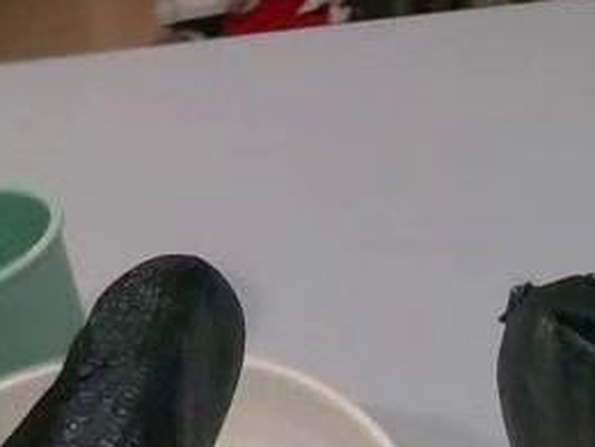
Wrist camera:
estimated depth of the surface at [3, 207] - 361 millimeters
distance camera to the surface at [37, 301] - 324 millimeters
the surface at [513, 333] z distance from camera - 98 millimeters
the surface at [44, 315] / the surface at [232, 308] distance - 246 millimeters
the surface at [44, 315] distance from viewpoint - 328 millimeters
estimated depth of the surface at [568, 292] - 87 millimeters
